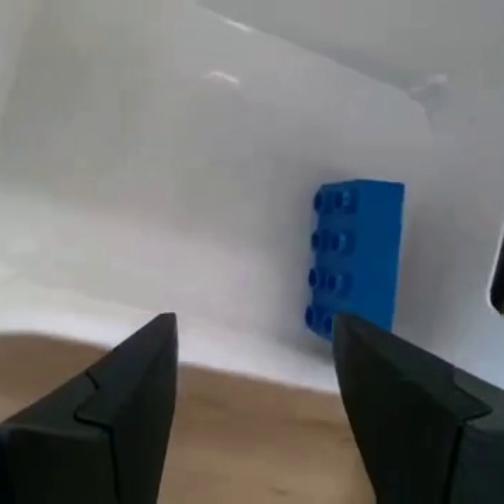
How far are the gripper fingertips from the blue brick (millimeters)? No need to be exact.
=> 83 millimetres
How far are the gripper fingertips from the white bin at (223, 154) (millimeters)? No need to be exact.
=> 107 millimetres
